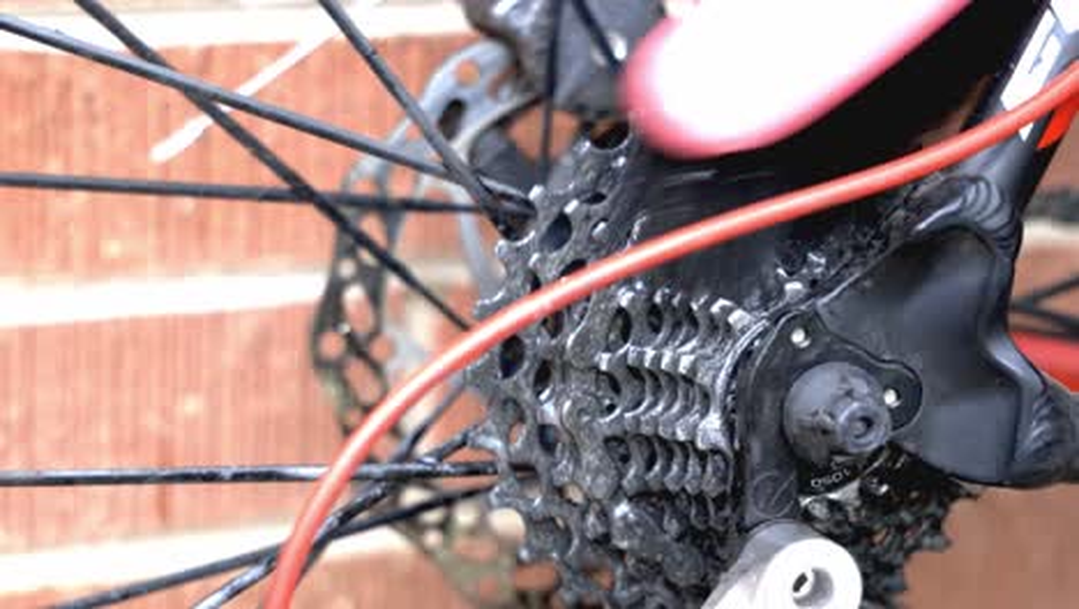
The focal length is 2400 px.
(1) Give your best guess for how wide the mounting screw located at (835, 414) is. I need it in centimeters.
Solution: 1.9 centimeters
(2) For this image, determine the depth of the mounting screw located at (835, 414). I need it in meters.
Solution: 0.392 meters
